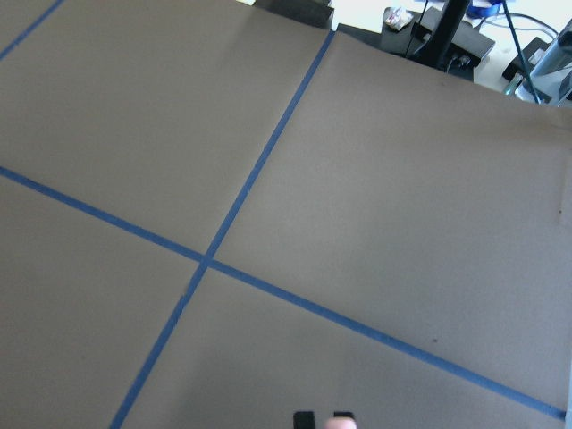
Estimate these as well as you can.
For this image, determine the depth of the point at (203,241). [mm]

about 473 millimeters

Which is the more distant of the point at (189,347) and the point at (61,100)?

the point at (61,100)

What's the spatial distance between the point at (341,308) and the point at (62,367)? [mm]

about 287 millimeters

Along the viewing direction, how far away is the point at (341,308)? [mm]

about 449 millimeters

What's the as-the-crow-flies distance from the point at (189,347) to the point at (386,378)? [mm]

about 204 millimeters

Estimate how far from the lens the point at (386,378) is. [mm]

about 421 millimeters

